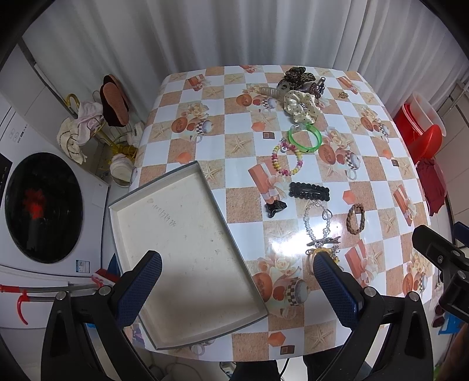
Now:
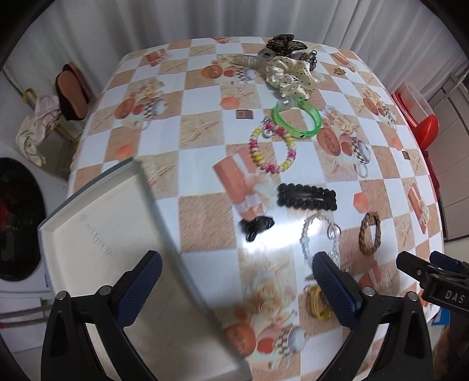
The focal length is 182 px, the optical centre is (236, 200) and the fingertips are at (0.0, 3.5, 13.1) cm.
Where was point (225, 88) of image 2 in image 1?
[254, 114]
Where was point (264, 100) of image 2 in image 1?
[282, 125]
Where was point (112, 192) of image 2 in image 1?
[177, 184]
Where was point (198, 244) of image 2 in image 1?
[237, 218]
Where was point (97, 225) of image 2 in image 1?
[163, 205]
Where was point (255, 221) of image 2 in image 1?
[275, 204]
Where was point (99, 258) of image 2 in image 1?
[165, 228]
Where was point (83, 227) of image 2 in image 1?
[151, 207]
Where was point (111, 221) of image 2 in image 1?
[176, 202]
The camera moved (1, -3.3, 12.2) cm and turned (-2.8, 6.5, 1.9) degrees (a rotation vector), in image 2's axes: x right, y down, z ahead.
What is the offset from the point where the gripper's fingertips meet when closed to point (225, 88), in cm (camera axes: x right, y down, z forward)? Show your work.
Match in image 1: (254, 114)
Lens distortion: too large to triangulate
Estimated depth ≈ 26.8 cm
Right of the camera ≈ -1.9 cm
Down from the camera ≈ -19.2 cm
From the fingertips = (right, down, depth) − fingertips = (-1.9, -19.2, 26.8) − (0.0, 3.5, 13.1) = (-1.9, -22.7, 13.7) cm
Between the fingers? no
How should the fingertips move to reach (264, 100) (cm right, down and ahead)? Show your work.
Match in image 1: (282, 125)
Lens distortion: too large to triangulate
Estimated depth ≈ 26.2 cm
Right of the camera ≈ 4.5 cm
Down from the camera ≈ -16.2 cm
From the fingertips = (right, down, depth) − fingertips = (4.5, -16.2, 26.2) − (0.0, 3.5, 13.1) = (4.5, -19.7, 13.1) cm
Between the fingers? no
